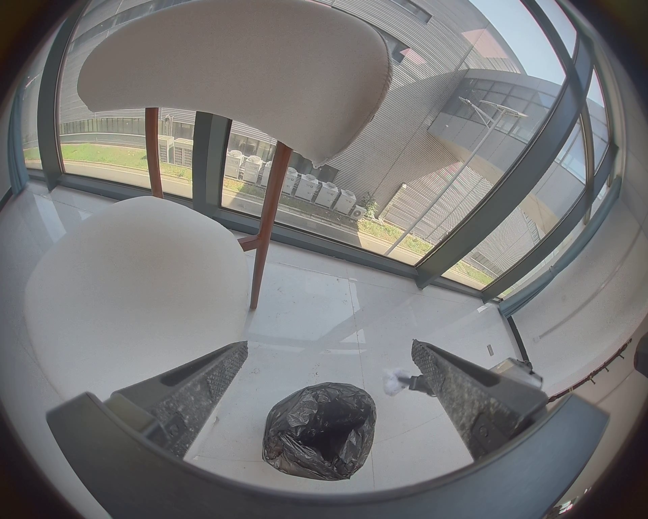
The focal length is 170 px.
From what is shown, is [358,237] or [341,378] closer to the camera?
[341,378]

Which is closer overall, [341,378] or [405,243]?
[341,378]

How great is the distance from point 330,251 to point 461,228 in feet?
2.854

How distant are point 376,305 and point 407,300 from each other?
0.327 meters

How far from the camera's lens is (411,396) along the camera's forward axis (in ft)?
2.248

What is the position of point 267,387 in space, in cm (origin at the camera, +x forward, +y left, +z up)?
(50.0, 19.3, -43.8)

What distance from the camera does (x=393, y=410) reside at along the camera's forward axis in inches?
23.82

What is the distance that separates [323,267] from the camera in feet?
3.303

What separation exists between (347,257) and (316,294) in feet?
1.098

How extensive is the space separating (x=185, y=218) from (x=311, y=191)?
0.646m

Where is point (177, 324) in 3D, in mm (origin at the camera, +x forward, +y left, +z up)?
(160, 171, -77)

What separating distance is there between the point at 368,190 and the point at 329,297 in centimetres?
56.4

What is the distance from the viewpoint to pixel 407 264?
4.116ft

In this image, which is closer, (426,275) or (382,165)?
(382,165)

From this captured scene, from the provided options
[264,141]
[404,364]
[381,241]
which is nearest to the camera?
[264,141]

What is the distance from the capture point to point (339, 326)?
795mm

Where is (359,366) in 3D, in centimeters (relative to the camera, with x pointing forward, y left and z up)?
(69.7, -15.4, -48.0)

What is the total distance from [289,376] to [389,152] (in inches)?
38.65

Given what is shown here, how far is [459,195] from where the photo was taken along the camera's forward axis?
0.825m

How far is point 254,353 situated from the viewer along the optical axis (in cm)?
55.7

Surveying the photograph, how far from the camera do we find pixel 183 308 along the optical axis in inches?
6.80

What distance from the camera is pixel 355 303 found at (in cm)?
93.4

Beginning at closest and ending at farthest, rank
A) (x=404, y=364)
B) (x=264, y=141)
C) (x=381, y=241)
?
(x=264, y=141)
(x=404, y=364)
(x=381, y=241)
